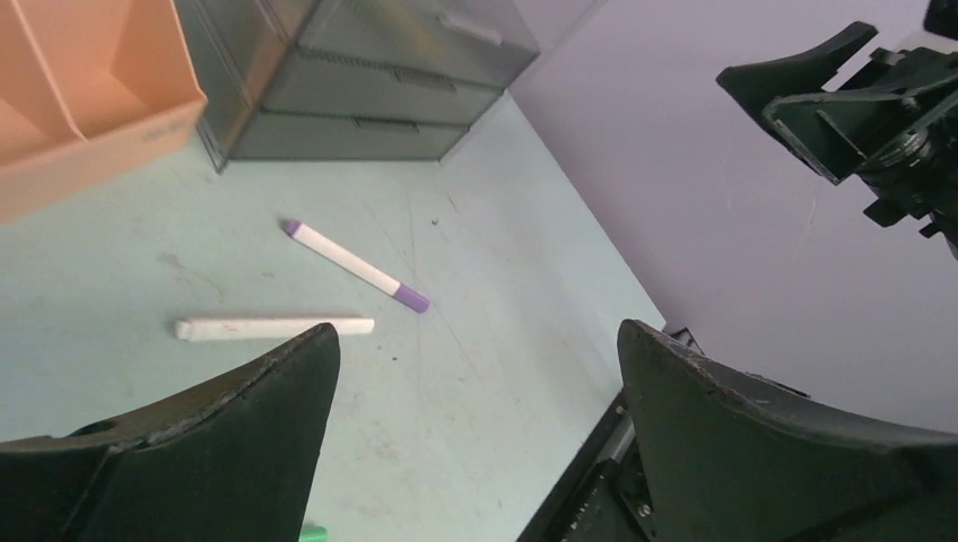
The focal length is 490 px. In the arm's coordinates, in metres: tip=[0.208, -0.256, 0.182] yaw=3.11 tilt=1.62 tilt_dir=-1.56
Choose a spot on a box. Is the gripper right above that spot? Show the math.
Box: pixel (101, 95)
Where the gripper would land: (250, 486)
Error right in the picture ≈ -0.162 m
Error up in the picture ≈ 0.193 m
Picture right, in the arm's axes = (cos(yaw), sin(yaw)) = (cos(3.11), sin(3.11)) = (-1.000, 0.032)
Picture up, in the arm's axes = (-sin(yaw), cos(yaw)) = (-0.032, -1.000)
Move = error right * picture right + error up * picture up = -0.162 * (-1.000, 0.032) + 0.193 * (-0.032, -1.000) = (0.156, -0.198) m
Target = tip + move = (0.208, -0.256) + (0.156, -0.198) = (0.364, -0.454) m
Distance to move = sqrt(0.156^2 + (-0.198)^2) = 0.252 m
Lined up (within 0.02 m)? 0.252 >= 0.02, so no
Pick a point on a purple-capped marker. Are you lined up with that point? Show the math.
Purple-capped marker: pixel (297, 230)
Where the gripper would land: (250, 486)
Error right in the picture ≈ -0.025 m, after correcting for the viewing angle (in raw pixels, the point is right of the landing spot)
Error up in the picture ≈ 0.164 m
Picture right, in the arm's axes = (cos(yaw), sin(yaw)) = (cos(3.11), sin(3.11)) = (-1.000, 0.032)
Picture up, in the arm's axes = (-sin(yaw), cos(yaw)) = (-0.032, -1.000)
Move = error right * picture right + error up * picture up = -0.025 * (-1.000, 0.032) + 0.164 * (-0.032, -1.000) = (0.020, -0.165) m
Target = tip + move = (0.208, -0.256) + (0.020, -0.165) = (0.228, -0.421) m
Distance to move = sqrt(0.020^2 + (-0.165)^2) = 0.166 m
Lined up (within 0.02 m)? 0.166 >= 0.02, so no
